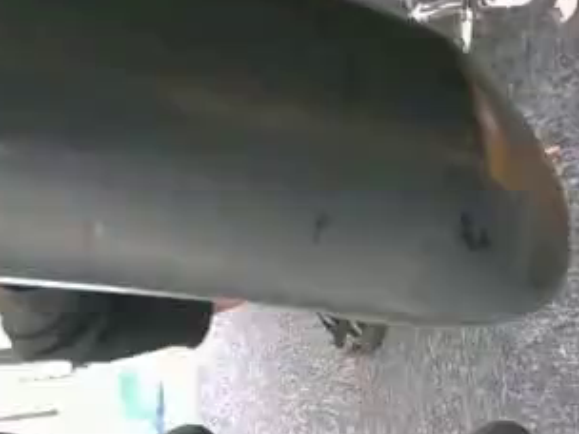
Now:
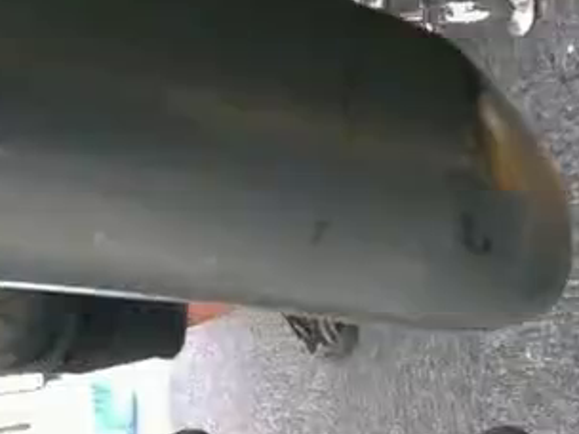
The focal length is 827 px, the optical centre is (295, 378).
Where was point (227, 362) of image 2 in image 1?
[254, 353]
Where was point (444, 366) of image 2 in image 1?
[475, 361]
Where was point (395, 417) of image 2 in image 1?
[423, 413]
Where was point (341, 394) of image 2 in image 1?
[369, 388]
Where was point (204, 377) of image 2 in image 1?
[231, 368]
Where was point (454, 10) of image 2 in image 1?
out of view
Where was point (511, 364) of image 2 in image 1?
[544, 360]
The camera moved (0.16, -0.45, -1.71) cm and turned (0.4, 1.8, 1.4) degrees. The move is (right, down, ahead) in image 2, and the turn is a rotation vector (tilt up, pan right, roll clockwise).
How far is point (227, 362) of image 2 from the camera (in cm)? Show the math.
In image 1: (254, 353)
Lens distortion: small
Without the rotation = (254, 353) rotated by (-0.4, -1.8, -1.4) degrees = (227, 360)
Disparity in y = 360 - 362 = -2 px, too small to triangulate
Estimated depth ≈ 214.5 cm
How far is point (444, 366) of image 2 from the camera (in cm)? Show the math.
In image 1: (475, 361)
Lens distortion: small
Without the rotation = (475, 361) rotated by (-0.4, -1.8, -1.4) degrees = (448, 363)
Disparity in x = 448 - 444 = 4 px, too small to triangulate
Estimated depth ≈ 119.3 cm
